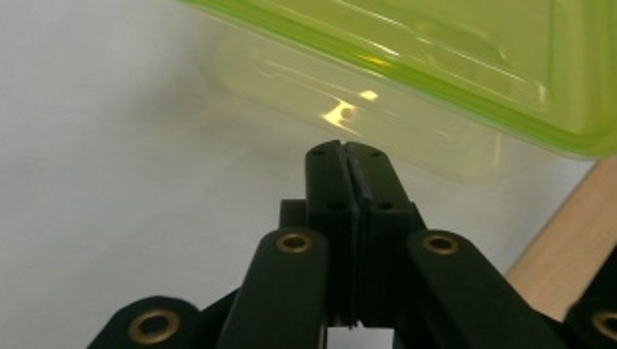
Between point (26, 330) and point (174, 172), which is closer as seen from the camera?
point (26, 330)

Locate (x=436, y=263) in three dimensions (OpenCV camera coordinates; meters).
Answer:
(0.021, 0.015, 0.071)

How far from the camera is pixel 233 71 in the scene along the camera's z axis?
0.171 metres

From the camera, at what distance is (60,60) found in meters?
0.157

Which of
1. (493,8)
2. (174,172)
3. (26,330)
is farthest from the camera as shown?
(493,8)

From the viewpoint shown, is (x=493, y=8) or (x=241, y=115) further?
(x=493, y=8)

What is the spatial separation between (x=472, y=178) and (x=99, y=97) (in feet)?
0.476

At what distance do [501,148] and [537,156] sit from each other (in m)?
0.017

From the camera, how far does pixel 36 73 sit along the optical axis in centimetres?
15.2

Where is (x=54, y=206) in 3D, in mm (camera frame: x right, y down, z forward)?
(-78, 10, 131)

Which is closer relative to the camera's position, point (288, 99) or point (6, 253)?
point (6, 253)

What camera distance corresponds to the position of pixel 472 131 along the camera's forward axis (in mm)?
186

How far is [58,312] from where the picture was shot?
117 millimetres

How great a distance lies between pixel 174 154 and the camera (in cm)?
14.9

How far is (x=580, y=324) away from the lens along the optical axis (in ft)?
0.194

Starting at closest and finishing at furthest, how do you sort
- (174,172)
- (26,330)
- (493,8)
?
1. (26,330)
2. (174,172)
3. (493,8)

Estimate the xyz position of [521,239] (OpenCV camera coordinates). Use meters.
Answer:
(0.084, 0.026, 0.166)

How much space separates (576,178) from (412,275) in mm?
151

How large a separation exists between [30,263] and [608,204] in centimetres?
22.7

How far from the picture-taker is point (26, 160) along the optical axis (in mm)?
136

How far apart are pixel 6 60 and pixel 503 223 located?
0.634ft

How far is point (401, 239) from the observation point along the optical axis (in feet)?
0.266

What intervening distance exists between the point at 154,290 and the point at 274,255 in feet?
0.228
